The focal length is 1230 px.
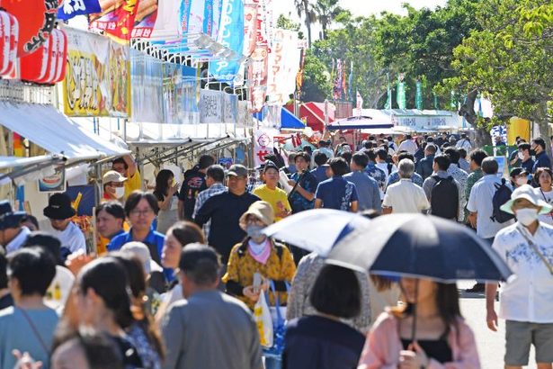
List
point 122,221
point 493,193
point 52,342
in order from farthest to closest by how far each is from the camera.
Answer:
point 493,193, point 122,221, point 52,342

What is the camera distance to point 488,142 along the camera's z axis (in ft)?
183

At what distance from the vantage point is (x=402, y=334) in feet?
16.5

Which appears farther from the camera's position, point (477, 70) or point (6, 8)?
point (477, 70)

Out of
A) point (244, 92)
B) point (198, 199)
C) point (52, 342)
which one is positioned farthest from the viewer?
point (244, 92)

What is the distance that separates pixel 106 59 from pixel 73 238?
21.5 ft

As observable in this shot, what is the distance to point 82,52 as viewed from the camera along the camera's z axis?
1475cm

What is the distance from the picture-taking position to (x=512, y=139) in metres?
63.5

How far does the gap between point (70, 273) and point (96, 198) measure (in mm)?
7472

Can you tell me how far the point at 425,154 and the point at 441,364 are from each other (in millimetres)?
17635

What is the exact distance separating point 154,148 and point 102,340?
62.8ft

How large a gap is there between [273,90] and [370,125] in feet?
22.1

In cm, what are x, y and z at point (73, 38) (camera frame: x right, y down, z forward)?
(-237, -171, 1441)

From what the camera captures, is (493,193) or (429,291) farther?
(493,193)

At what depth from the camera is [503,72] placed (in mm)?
28406

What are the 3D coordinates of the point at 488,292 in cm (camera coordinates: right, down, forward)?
(146, 74, 852)

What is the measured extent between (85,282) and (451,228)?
62.0 inches

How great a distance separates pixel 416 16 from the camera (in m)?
55.4

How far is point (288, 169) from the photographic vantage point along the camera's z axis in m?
22.8

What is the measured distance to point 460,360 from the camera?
503 centimetres

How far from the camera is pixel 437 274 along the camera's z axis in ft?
16.2

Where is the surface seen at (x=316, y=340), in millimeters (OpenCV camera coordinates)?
(184, 708, 5605)
